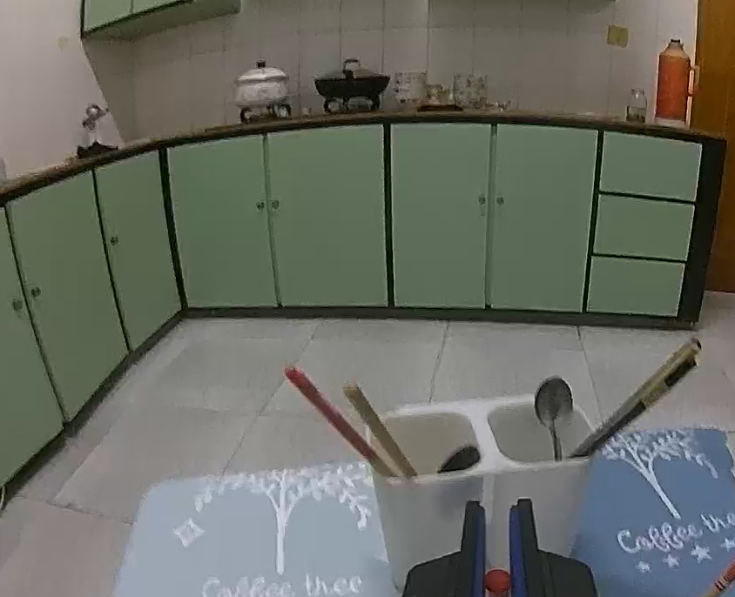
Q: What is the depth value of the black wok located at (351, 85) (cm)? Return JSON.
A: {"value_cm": 198.8}
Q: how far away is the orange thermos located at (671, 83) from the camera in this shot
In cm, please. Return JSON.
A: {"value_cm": 162.1}
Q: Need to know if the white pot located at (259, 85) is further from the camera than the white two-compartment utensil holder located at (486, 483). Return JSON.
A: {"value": true}
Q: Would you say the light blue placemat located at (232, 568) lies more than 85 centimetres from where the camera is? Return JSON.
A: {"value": false}
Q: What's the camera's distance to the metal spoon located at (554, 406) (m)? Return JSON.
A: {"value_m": 0.356}
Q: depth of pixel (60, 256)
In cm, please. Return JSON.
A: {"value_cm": 150.5}
